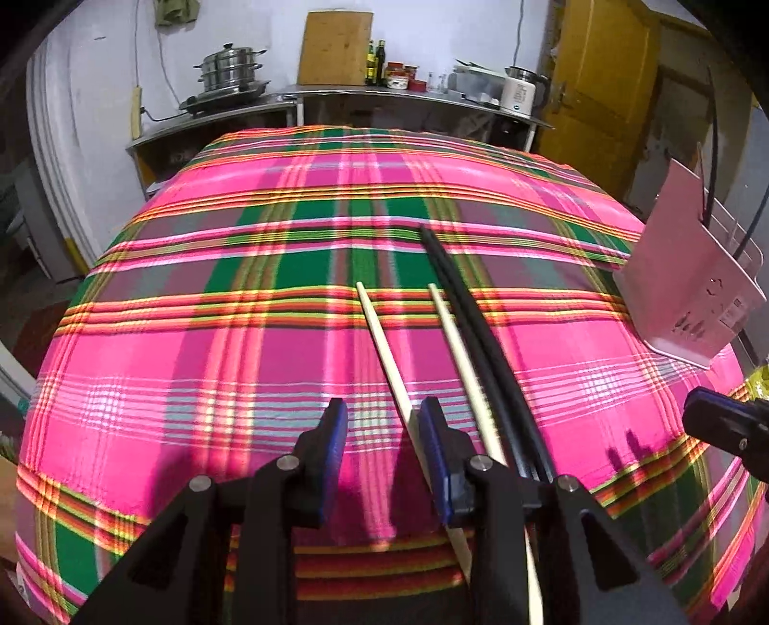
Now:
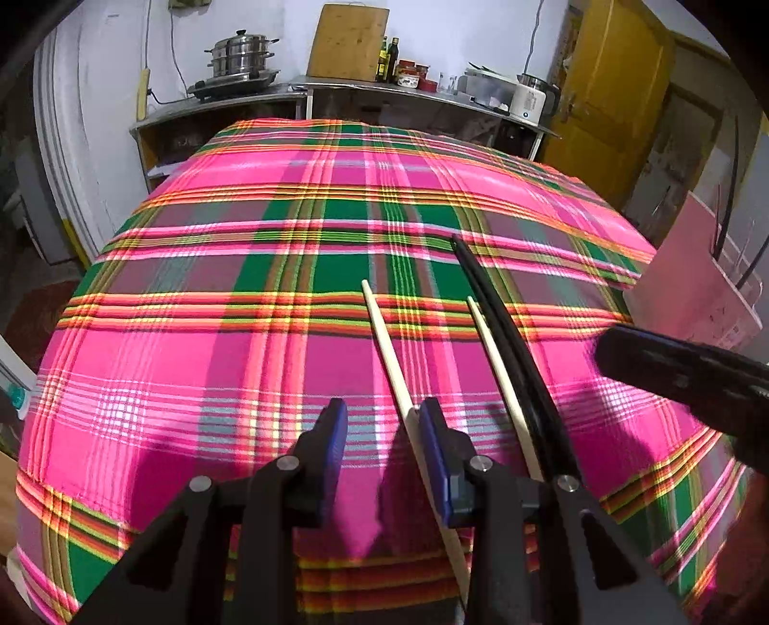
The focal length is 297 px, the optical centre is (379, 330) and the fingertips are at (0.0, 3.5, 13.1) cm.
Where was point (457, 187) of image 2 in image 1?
[430, 179]
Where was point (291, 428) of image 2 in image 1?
[243, 415]
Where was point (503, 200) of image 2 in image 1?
[480, 188]
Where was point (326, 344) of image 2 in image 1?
[282, 336]
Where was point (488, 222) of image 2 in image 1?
[460, 210]
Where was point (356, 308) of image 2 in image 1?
[314, 300]
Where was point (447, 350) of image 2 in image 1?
[404, 338]
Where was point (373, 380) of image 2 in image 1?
[324, 368]
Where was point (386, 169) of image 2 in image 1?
[360, 168]
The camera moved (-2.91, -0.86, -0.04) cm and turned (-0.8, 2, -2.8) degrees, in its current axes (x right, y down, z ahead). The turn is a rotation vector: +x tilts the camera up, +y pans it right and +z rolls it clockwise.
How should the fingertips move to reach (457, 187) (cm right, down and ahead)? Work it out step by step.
Match in image 1: (430, 179)
Lens distortion: too large to triangulate
Depth by eye ≈ 27.2 cm
Right of the camera ≈ 8.0 cm
Down from the camera ≈ -14.8 cm
From the fingertips = (right, down, depth) - fingertips = (8.0, -14.8, 27.2) - (0.0, 3.5, 13.1) = (8.0, -18.3, 14.1) cm
Between the fingers? no
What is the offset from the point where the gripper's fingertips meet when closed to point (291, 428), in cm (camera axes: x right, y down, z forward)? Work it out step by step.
Match in image 1: (243, 415)
Lens distortion: too large to triangulate
Depth by eye ≈ 11.7 cm
Right of the camera ≈ -3.8 cm
Down from the camera ≈ 4.1 cm
From the fingertips = (right, down, depth) - fingertips = (-3.8, 4.1, 11.7) - (0.0, 3.5, 13.1) = (-3.8, 0.6, -1.4) cm
Between the fingers? maybe
